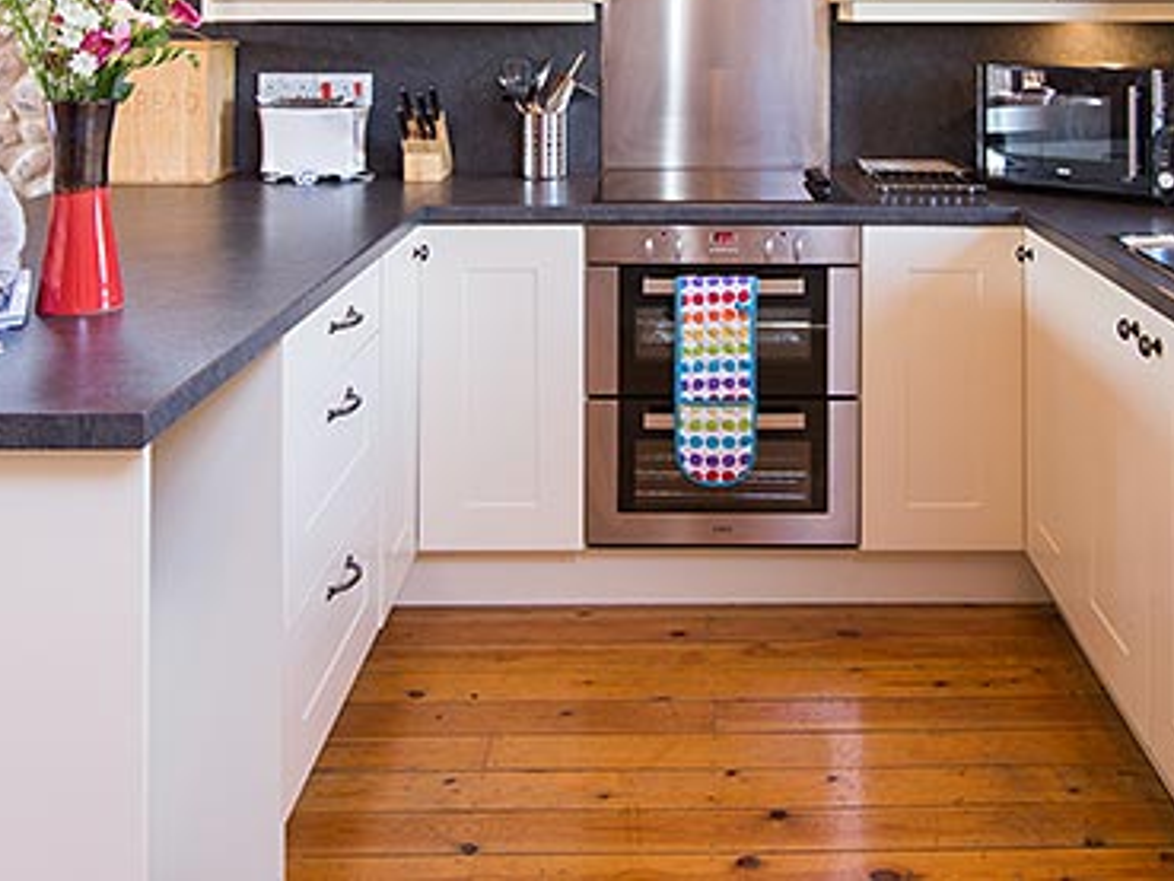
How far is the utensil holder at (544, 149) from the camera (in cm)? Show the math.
Opposite edges: (544, 110), (544, 181)
True span ~ 18.1 cm
Apparent span = 181 - 110 = 71 px
Focal length ~ 1630 px
Distance = focal length * true span / apparent span = 1630 * 18.1 / 71 = 415.5 cm
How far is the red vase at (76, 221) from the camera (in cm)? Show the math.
Opposite edges: (81, 101), (79, 318)
True span ~ 29.3 cm
Apparent span = sqrt((81 - 79)**2 + (318 - 101)**2) = 217 px
Distance = focal length * true span / apparent span = 1630 * 29.3 / 217 = 220.1 cm
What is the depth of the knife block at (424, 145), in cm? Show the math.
Opposite edges: (442, 113), (442, 183)
True span ~ 17.4 cm
Apparent span = 183 - 113 = 70 px
Distance = focal length * true span / apparent span = 1630 * 17.4 / 70 = 405.2 cm
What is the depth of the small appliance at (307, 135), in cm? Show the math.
Opposite edges: (255, 103), (372, 103)
True span ~ 29.3 cm
Apparent span = 372 - 255 = 117 px
Distance = focal length * true span / apparent span = 1630 * 29.3 / 117 = 408.2 cm
